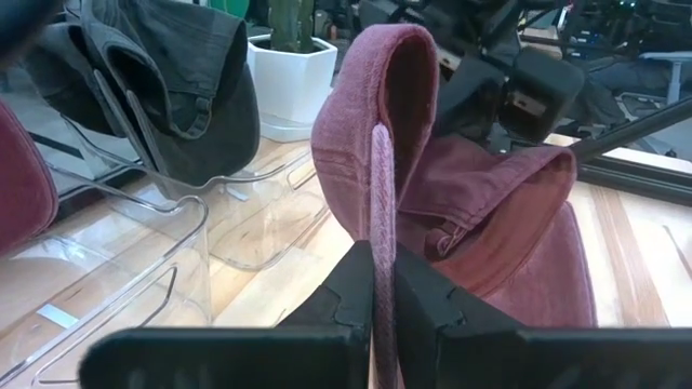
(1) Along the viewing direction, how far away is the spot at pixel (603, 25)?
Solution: 75.7 in
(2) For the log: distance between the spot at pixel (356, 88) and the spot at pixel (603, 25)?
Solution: 97.5 in
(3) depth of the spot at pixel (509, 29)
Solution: 9.4 in
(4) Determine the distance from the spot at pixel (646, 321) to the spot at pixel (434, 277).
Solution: 13.9 in
